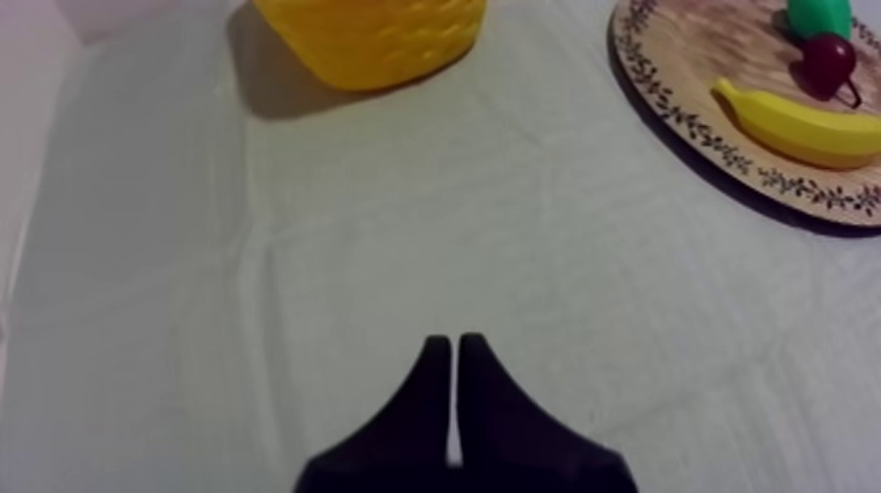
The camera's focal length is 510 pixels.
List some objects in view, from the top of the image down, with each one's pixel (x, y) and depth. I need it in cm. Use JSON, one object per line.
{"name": "yellow basket", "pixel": [349, 45], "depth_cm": 31.8}
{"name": "round wooden plate", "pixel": [674, 53], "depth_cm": 35.6}
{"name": "dark red cherry", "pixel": [830, 59], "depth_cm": 29.7}
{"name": "yellow banana", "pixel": [829, 139], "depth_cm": 26.7}

